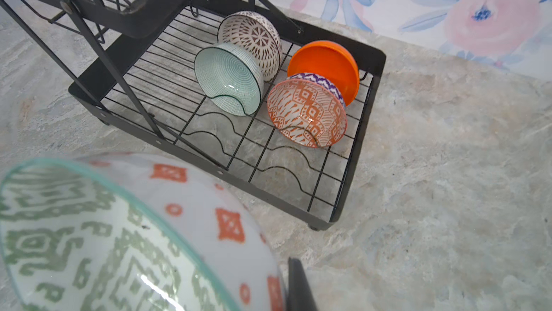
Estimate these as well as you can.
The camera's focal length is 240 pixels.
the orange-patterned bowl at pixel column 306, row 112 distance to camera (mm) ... 384
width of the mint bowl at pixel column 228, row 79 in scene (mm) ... 111
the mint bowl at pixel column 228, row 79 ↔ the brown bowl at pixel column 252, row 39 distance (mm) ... 74
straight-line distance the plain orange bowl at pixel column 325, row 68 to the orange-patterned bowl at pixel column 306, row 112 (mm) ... 71
